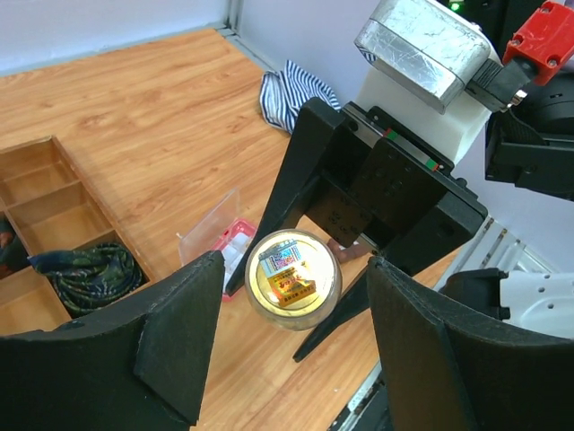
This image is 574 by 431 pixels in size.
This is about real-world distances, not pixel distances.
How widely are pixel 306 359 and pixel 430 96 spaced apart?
376mm

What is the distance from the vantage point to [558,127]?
19.6 cm

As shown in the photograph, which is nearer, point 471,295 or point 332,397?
point 471,295

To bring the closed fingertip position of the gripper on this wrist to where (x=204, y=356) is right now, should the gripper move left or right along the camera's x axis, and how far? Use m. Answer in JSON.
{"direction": "left", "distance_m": 0.030}

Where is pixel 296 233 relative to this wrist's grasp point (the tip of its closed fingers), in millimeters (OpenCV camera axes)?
(2, -12, 8)

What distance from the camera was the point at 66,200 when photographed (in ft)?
1.441

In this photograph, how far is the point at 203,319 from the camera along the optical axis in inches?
4.76

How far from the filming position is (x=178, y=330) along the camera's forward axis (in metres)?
0.096

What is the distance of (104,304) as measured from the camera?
36.0cm

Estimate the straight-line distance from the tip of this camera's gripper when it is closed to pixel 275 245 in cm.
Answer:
1.1

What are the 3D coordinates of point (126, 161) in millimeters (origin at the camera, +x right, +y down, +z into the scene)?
(-251, -86, 524)

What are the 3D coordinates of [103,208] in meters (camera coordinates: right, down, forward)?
(-0.227, -0.012, 0.418)

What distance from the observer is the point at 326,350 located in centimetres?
44.2

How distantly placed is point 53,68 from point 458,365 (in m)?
0.744

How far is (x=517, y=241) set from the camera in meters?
0.655

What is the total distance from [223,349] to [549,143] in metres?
0.368

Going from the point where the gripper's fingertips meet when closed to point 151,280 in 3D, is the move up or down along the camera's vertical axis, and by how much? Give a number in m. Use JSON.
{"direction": "down", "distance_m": 0.050}

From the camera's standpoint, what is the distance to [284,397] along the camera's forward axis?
0.398 m

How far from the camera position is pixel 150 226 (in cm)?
47.4

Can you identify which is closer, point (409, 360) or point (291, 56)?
point (409, 360)

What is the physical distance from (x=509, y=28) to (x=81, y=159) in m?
0.532

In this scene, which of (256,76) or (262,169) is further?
(256,76)

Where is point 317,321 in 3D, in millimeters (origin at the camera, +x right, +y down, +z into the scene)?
(11, 44, 151)

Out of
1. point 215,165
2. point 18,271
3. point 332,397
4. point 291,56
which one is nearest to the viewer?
point 18,271

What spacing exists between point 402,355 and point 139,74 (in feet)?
2.280

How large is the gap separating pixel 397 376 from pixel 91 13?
2.495 feet

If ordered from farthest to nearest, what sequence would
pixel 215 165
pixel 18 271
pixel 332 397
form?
pixel 215 165
pixel 332 397
pixel 18 271
